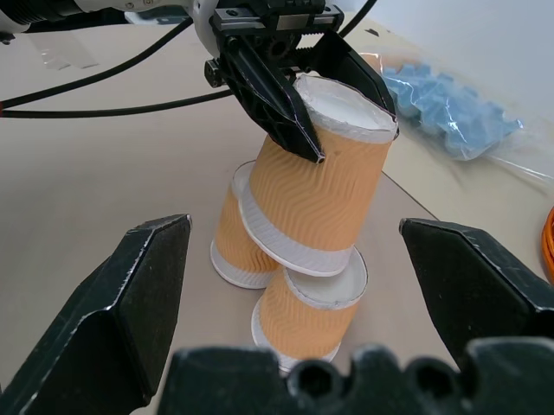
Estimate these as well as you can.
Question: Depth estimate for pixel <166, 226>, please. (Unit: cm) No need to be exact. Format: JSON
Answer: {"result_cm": 8}

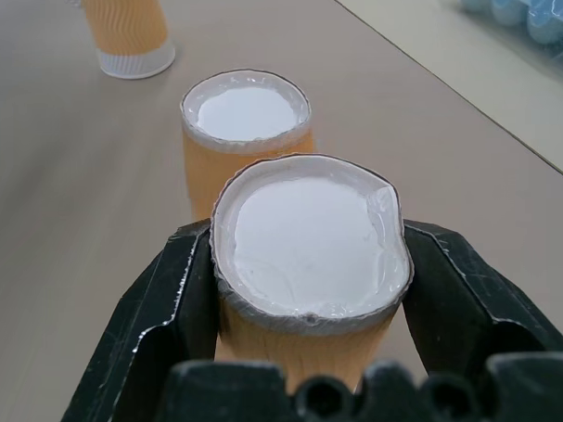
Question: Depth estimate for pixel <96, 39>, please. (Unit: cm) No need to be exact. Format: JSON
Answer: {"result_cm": 30}

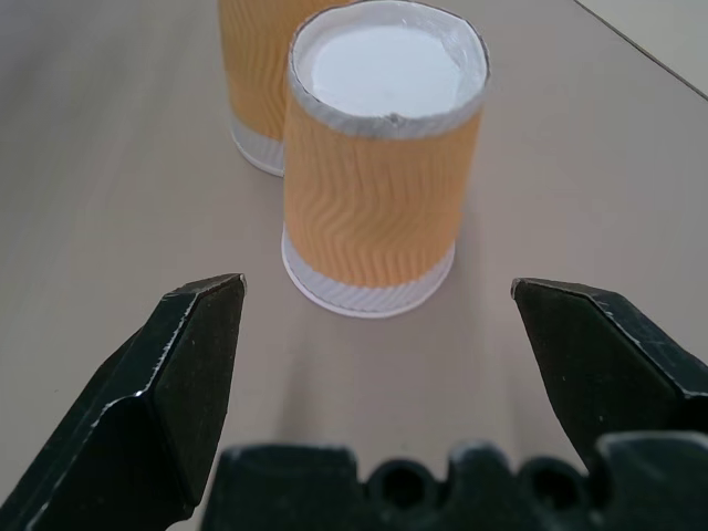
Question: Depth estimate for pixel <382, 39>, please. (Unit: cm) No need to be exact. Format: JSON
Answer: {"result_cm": 13}

